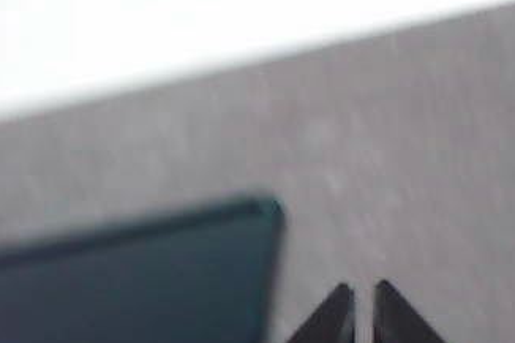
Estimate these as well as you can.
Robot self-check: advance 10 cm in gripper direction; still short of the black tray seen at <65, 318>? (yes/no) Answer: yes
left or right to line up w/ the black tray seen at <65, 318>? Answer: The answer is left.
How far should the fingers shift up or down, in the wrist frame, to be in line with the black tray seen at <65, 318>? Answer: Target offset 18.1 cm down.
